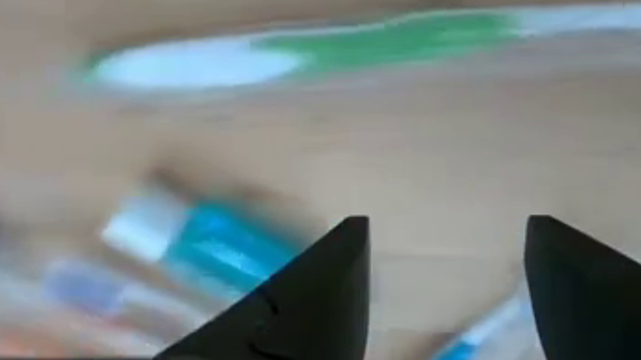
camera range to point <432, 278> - 21.4 cm
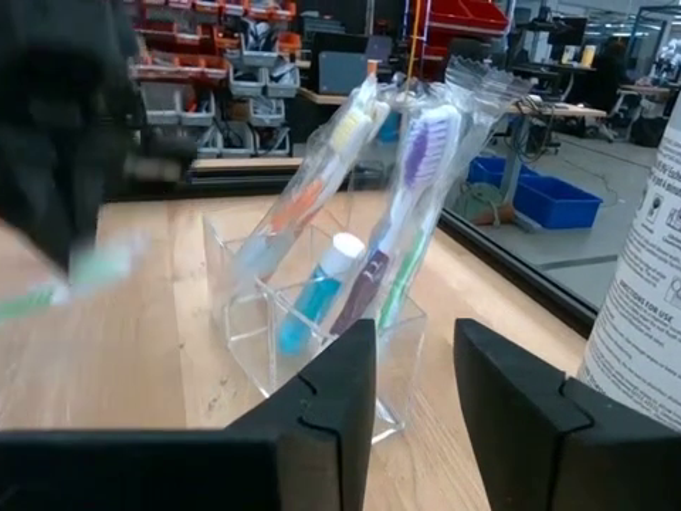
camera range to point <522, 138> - 284.2 cm
